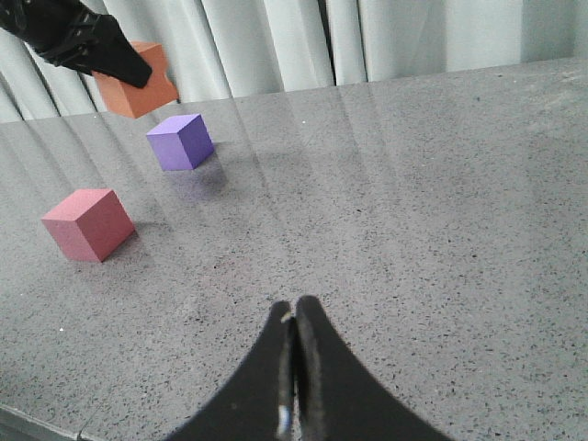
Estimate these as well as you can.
(1) Compute the norm of the vector from point (321, 20) to point (104, 265).
[a] 50 centimeters [b] 30 centimeters
Solution: a
(2) Let me know the depth of point (133, 408).
[a] 18 centimeters [b] 33 centimeters
Solution: b
(3) Which would the camera see as farther away: point (49, 313) or point (316, 31)?
[a] point (49, 313) [b] point (316, 31)
Solution: b
(4) depth from camera for point (104, 265)
[a] 324 centimeters [b] 49 centimeters [c] 92 centimeters [d] 173 centimeters
Solution: b
(5) Tell me whether point (131, 225) is closer to the camera than point (506, 285).
[a] No [b] Yes
Solution: a
(6) Quick one: depth of point (321, 20)?
[a] 72 centimeters [b] 140 centimeters
Solution: a
